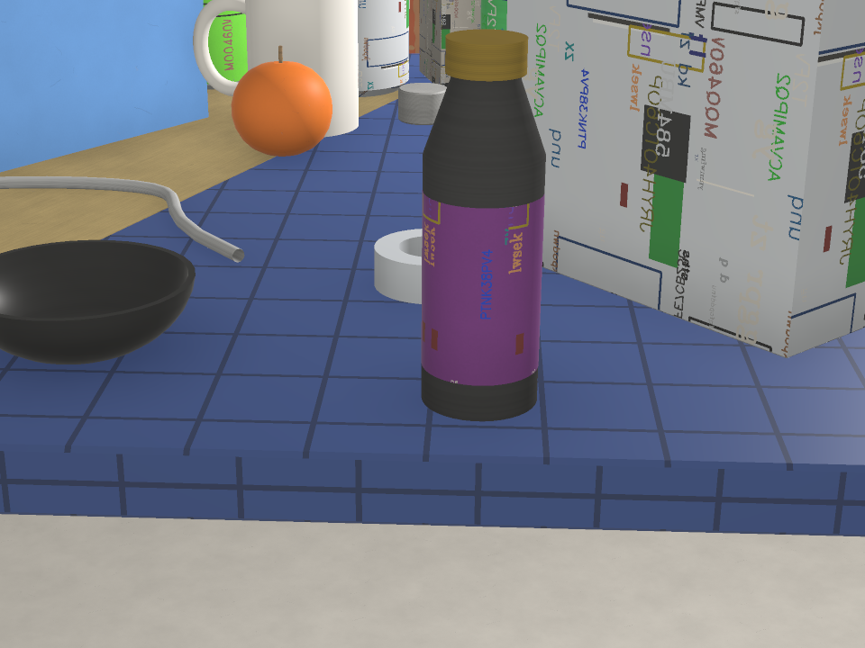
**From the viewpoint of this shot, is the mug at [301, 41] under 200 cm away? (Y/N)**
Y

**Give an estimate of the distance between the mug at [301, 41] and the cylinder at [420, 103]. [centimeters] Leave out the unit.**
9.7

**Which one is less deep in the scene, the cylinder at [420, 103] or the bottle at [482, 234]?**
bottle

